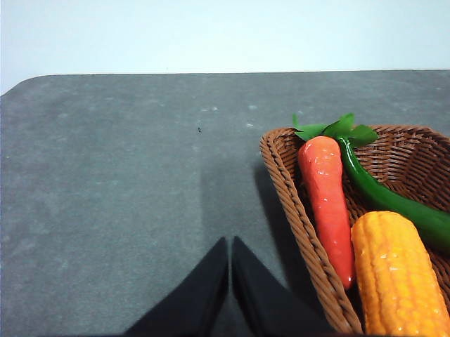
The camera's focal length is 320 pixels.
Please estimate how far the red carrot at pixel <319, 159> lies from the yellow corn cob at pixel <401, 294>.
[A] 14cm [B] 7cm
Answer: A
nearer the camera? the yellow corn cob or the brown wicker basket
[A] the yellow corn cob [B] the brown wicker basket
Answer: A
